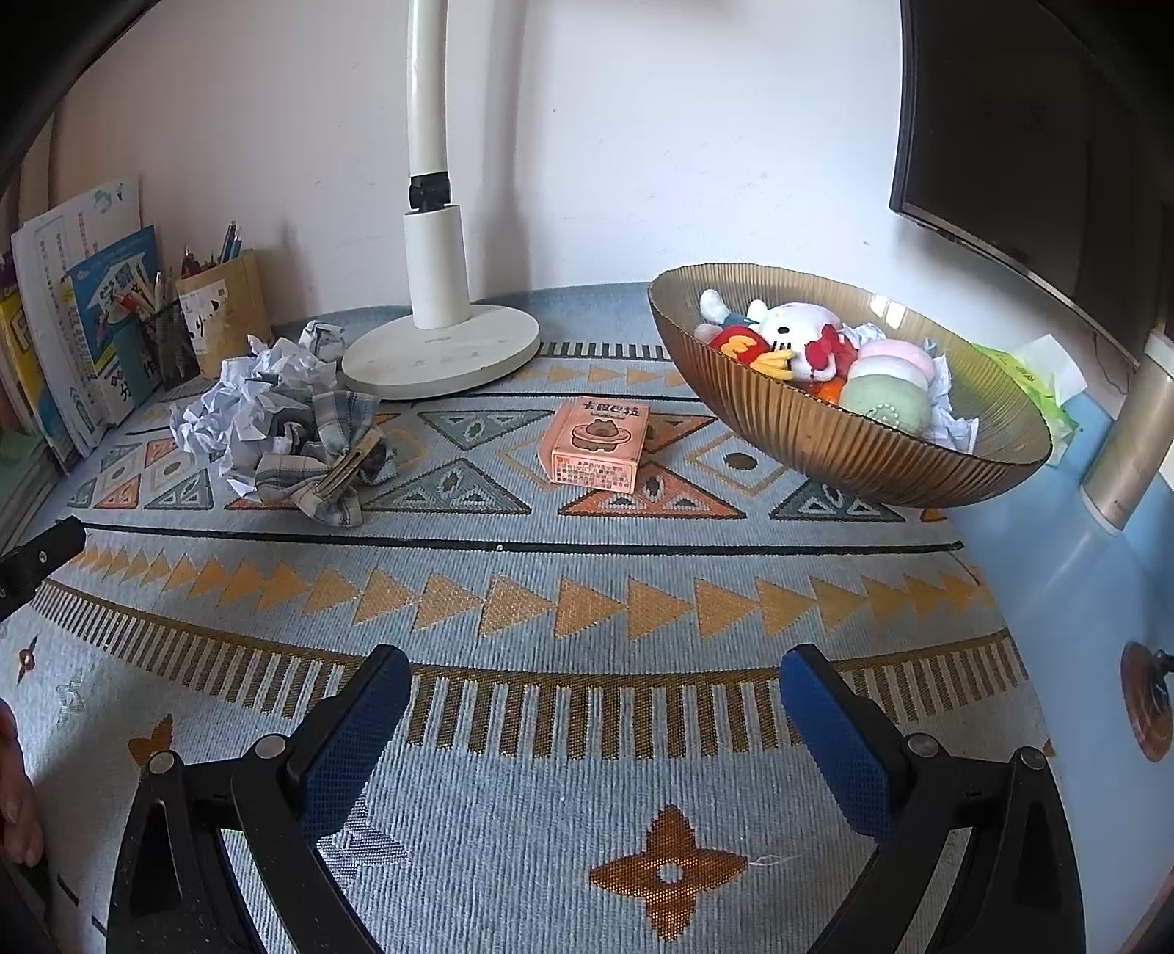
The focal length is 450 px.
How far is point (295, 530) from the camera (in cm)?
19.2
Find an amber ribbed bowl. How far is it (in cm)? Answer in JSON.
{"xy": [841, 448], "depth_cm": 15.8}
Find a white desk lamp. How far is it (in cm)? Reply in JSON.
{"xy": [450, 346], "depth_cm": 30.4}
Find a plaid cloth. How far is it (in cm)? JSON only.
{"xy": [344, 415], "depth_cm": 21.3}
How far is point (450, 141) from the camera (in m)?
0.28
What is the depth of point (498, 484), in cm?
21.8
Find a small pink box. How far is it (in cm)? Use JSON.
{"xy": [593, 442], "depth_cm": 21.2}
